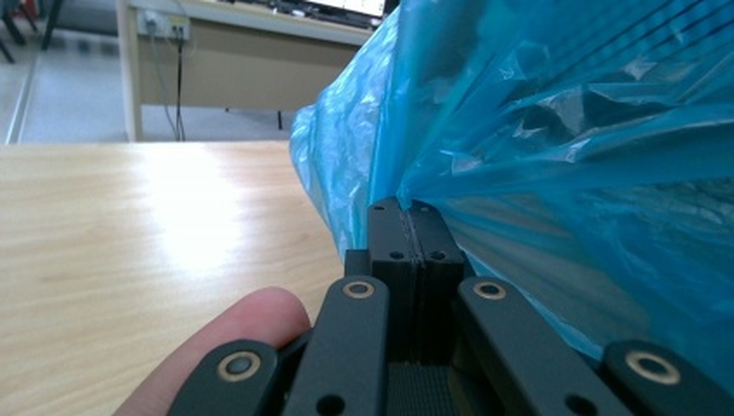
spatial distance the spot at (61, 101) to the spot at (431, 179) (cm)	266.5
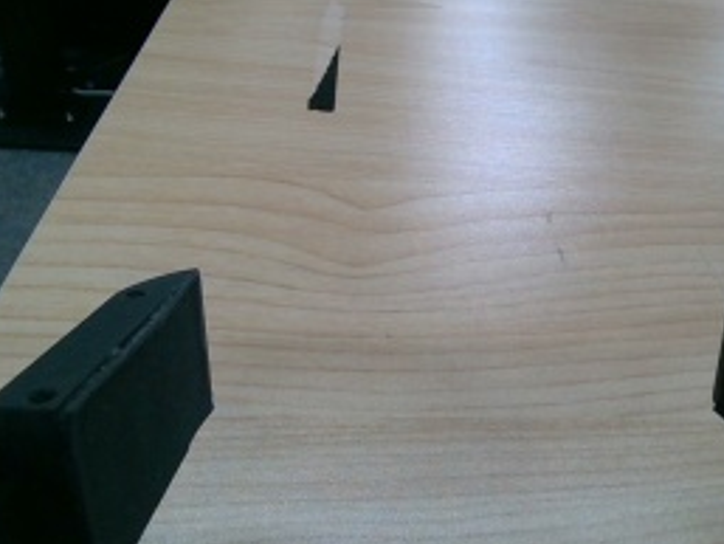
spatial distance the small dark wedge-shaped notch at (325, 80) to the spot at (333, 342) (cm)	13.1
